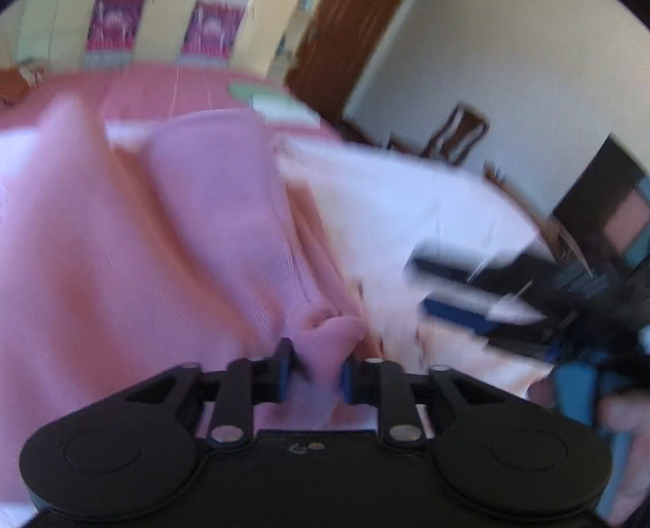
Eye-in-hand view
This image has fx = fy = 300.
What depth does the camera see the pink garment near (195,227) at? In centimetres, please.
Relative to the camera, the pink garment near (195,227) sits at a depth of 17.4 cm.
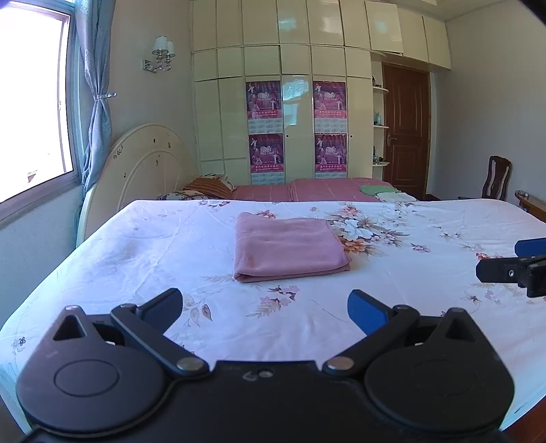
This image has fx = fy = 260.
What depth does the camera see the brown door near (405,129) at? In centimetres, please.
Relative to the camera, the brown door near (405,129) sits at a depth of 286.8 cm.
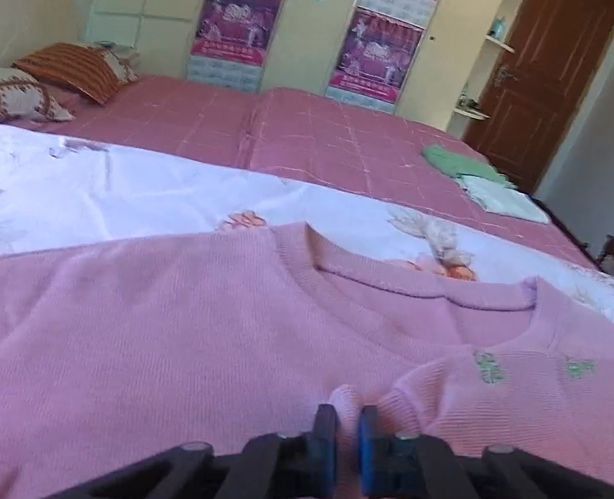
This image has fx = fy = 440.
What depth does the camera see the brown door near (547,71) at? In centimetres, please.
Relative to the camera, the brown door near (547,71) sits at a depth of 244.3 cm.
